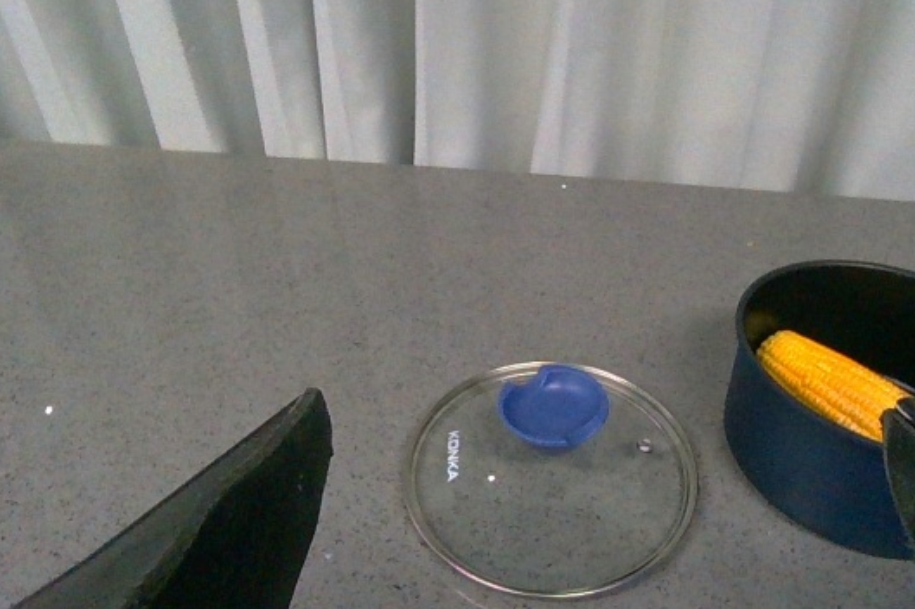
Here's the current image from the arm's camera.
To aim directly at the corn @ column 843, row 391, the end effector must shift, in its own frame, down.
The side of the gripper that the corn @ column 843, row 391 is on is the right.
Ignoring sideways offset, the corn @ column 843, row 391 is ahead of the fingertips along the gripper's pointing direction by 21.8 cm.
